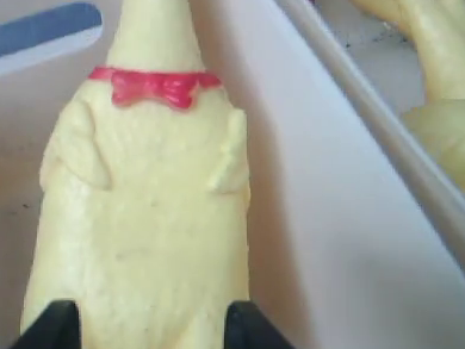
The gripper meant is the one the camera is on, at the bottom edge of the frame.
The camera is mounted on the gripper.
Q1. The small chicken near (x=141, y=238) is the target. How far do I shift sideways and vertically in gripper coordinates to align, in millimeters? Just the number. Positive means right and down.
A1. (-4, 23)

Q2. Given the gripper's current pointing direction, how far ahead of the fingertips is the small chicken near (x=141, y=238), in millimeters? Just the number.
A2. 97

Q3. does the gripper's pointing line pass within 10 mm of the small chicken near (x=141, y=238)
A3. No

